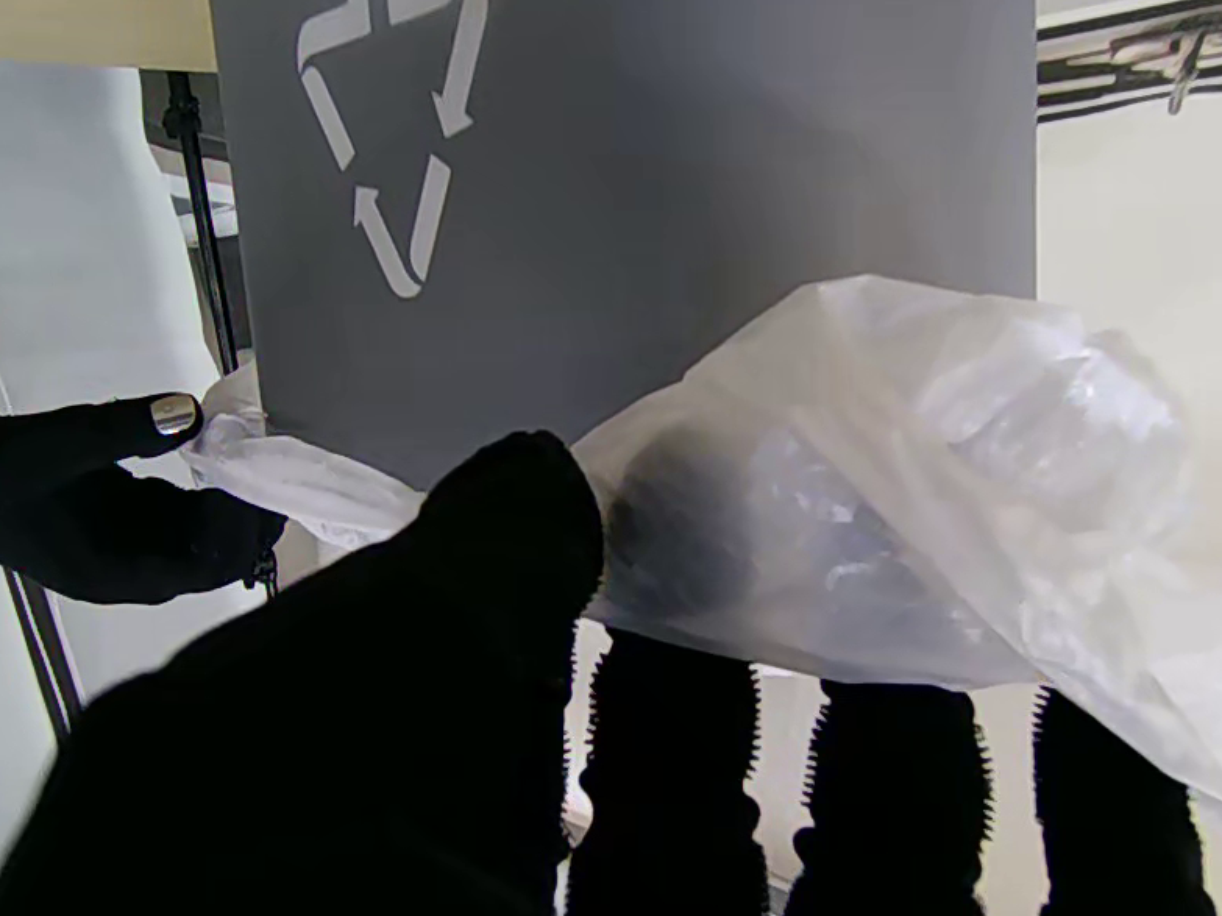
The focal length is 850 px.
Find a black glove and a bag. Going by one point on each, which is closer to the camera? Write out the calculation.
Black glove: at (122, 537), depth ≈ 33.0 cm
Bag: at (893, 490), depth ≈ 10.5 cm
Depths: 10.5 < 33.0
Closer to the camera: bag
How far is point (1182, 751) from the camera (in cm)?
10.5
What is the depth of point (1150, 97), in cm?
34.2
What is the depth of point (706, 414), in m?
0.113
